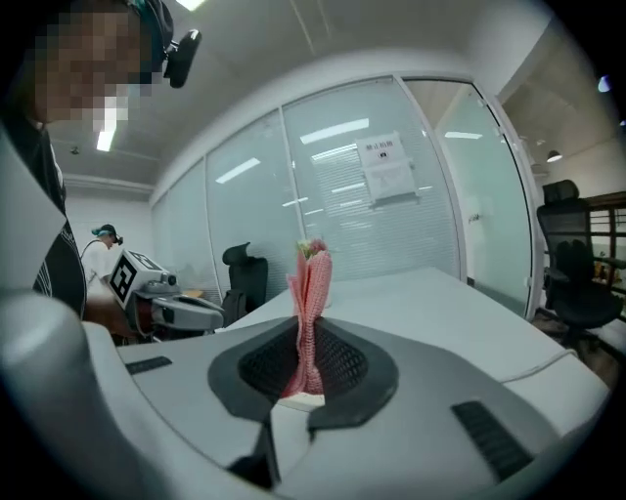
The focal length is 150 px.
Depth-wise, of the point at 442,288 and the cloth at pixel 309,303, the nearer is the cloth at pixel 309,303.
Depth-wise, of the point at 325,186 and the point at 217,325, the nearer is the point at 217,325.
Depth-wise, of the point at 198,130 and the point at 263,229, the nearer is the point at 263,229.
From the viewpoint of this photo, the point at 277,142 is 1.183 meters away.
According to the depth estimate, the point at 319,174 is 1.084 meters from the camera.
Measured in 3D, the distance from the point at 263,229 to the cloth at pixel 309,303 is 1.278 meters.
